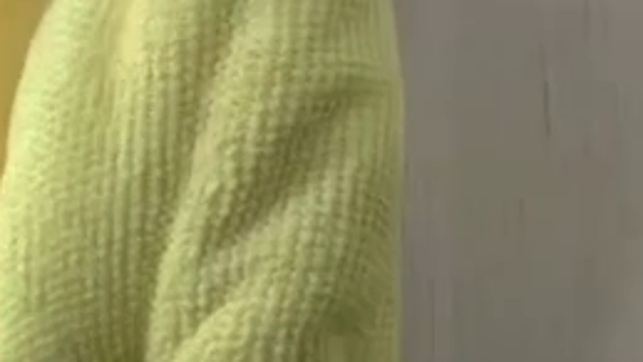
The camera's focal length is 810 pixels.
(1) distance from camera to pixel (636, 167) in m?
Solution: about 0.136 m
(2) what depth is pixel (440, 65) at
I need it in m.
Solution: about 0.138 m
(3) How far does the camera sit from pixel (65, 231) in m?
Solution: about 0.094 m
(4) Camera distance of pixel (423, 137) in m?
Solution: about 0.132 m
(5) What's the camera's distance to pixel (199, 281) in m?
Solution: about 0.094 m
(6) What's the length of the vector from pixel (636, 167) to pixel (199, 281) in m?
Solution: about 0.076 m
